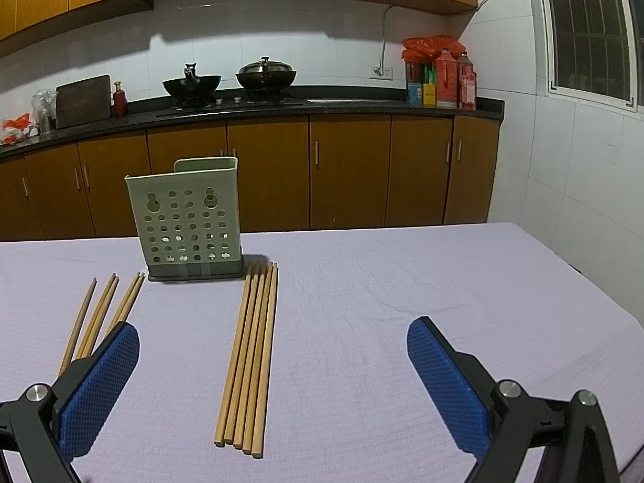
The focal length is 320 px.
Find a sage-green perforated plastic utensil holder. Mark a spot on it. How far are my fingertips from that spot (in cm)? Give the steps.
Where the fingertips would meet: pixel (276, 318), depth ≈ 12.9 cm
Sage-green perforated plastic utensil holder: pixel (185, 212), depth ≈ 37.0 cm
Ahead = object depth − fingertip depth = 37.0 − 12.9 = 24.1 cm
Right of the fingertips ≈ -10.5 cm
Down from the fingertips ≈ -5.6 cm
Straight-line distance = √(ahead² + right² + down²) = √(24.1² + (-10.5)² + (-5.6)²) = 26.9 cm
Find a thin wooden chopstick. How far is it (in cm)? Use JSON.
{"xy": [273, 292], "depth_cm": 38.0}
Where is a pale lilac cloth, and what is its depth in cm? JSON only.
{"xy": [360, 467], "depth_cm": 17.6}
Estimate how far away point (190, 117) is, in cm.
136.5
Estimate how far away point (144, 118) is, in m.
1.460
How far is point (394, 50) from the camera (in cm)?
180.3
